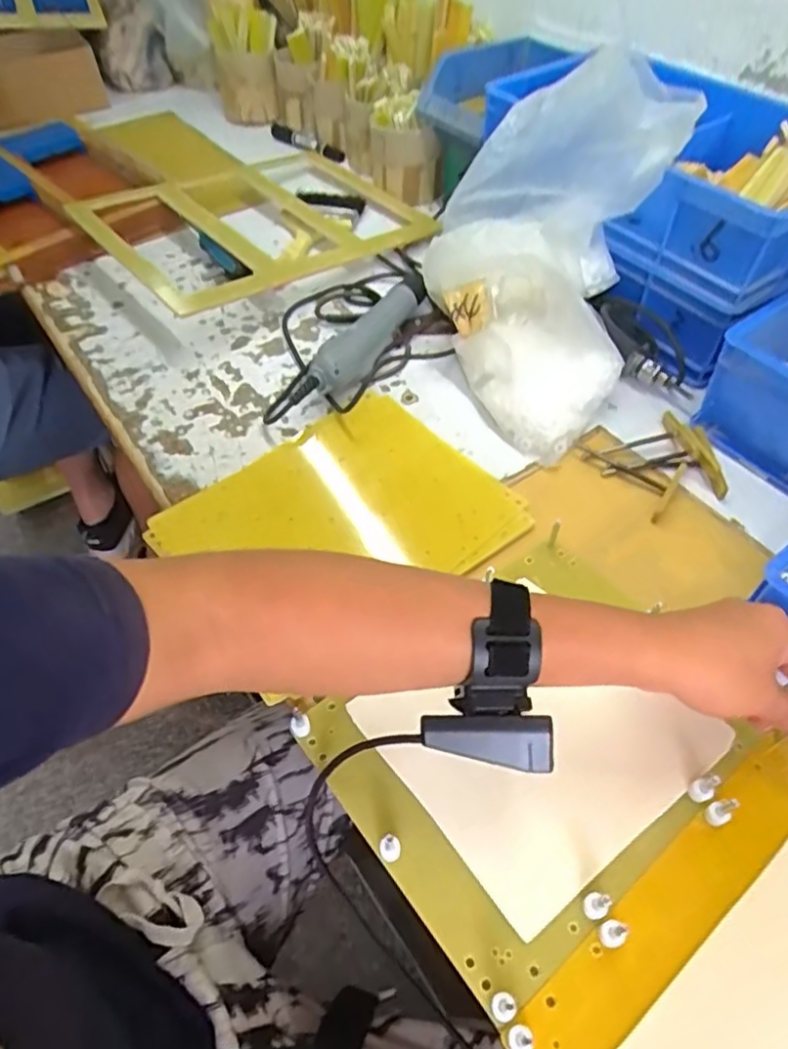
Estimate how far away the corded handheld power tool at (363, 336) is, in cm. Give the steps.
Edge pixels: (307, 376), (423, 281)
Physical size across the line of sight: about 14.7 cm
Size in the image = sqrt((423 - 307)^2 + (376 - 281)^2) = 150 px
Focal length: about 630 px
Depth = focal length * physical size / size in the image = 630 * 14.7 / 150 = 61.7 cm
